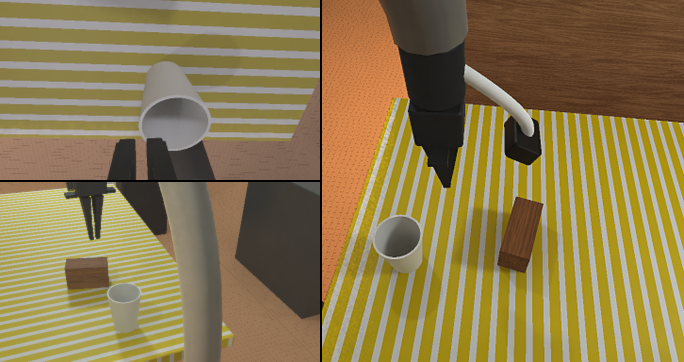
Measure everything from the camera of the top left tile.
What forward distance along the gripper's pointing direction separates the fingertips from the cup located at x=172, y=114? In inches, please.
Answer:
5.6
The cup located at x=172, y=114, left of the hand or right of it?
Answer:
right
